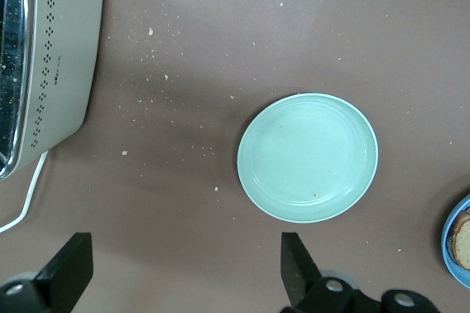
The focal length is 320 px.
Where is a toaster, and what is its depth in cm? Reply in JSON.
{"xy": [21, 0], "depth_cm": 26.6}
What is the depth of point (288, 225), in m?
0.51
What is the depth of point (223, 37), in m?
0.44
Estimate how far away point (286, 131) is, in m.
0.46
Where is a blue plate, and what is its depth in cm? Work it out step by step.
Location: (309, 149)
Endpoints: (237, 158), (377, 158)
Span in pixels = 377 − 237 = 140 px
Real span ≈ 20.0 cm
Depth = focal length × real span ÷ span in pixels = 320 × 20.0 ÷ 140 = 45.7 cm
